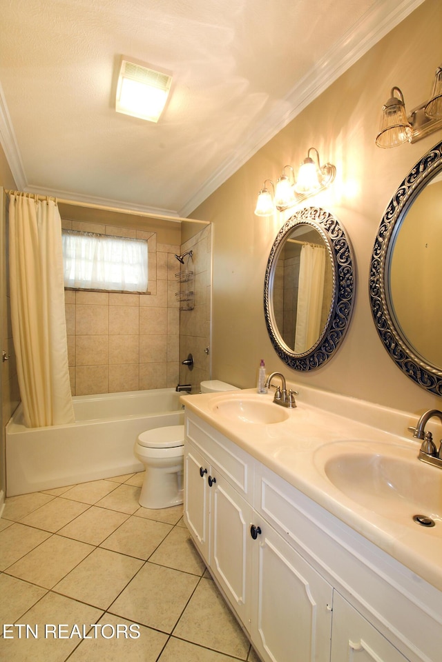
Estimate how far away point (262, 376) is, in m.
1.815
